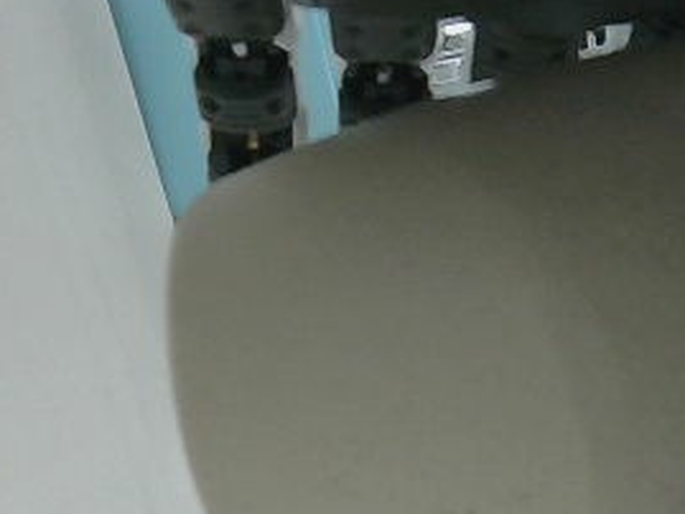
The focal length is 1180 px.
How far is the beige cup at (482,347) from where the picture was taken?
roughly 111 millimetres
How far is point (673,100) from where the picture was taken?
roughly 112 millimetres
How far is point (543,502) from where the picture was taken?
roughly 110 millimetres
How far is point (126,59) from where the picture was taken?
roughly 527 millimetres
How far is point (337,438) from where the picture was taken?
roughly 118 millimetres
